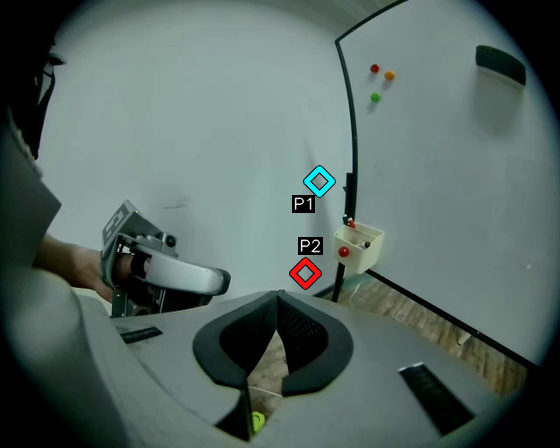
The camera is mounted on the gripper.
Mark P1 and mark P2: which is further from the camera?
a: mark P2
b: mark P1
a
